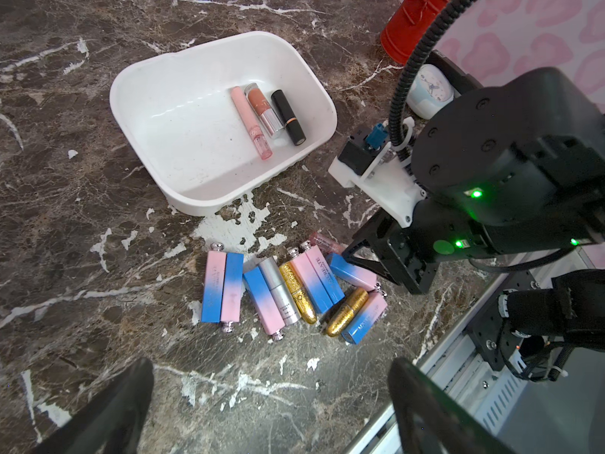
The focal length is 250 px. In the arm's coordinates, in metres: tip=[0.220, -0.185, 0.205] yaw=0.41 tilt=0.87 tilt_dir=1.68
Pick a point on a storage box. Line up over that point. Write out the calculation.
Storage box: pixel (191, 201)
Going straight down, the gripper lands at: (211, 340)
Gap right in the picture ≈ -0.035 m
Gap up in the picture ≈ 0.118 m
Picture right, in the arm's axes = (cos(yaw), sin(yaw)) = (cos(0.41), sin(0.41)) = (0.917, 0.399)
Picture up, in the arm's axes = (-sin(yaw), cos(yaw)) = (-0.399, 0.917)
Move = gap right * picture right + gap up * picture up = -0.035 * (0.917, 0.399) + 0.118 * (-0.399, 0.917) = (-0.079, 0.094) m
Goal = tip + move = (0.220, -0.185) + (-0.079, 0.094) = (0.141, -0.091) m
Length of the move = sqrt((-0.079)^2 + 0.094^2) = 0.123 m
Lined up already (within 0.02 m)? 0.123 >= 0.02, so no
